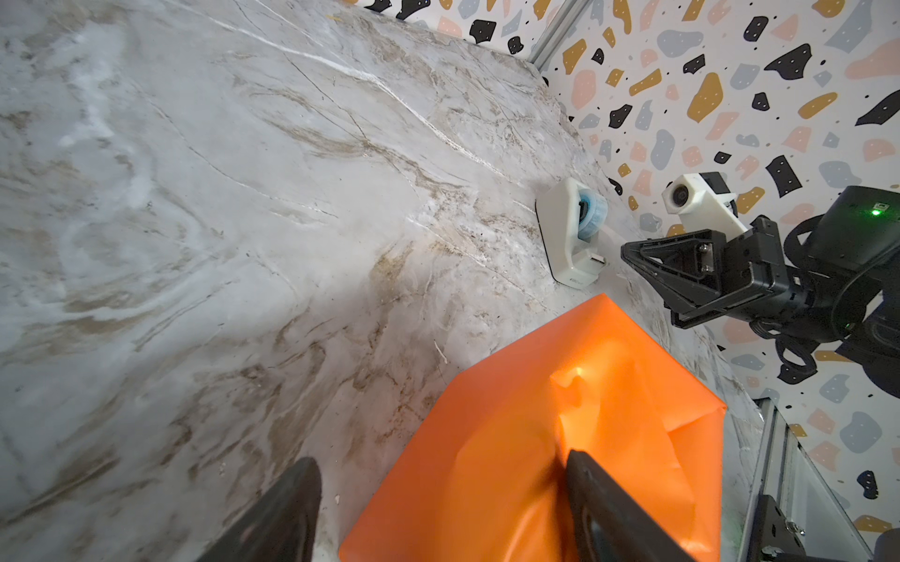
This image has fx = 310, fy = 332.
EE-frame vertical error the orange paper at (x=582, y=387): Up: 0.9 cm
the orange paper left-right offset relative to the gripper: Right: 4.9 cm
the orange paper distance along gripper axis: 2.4 cm
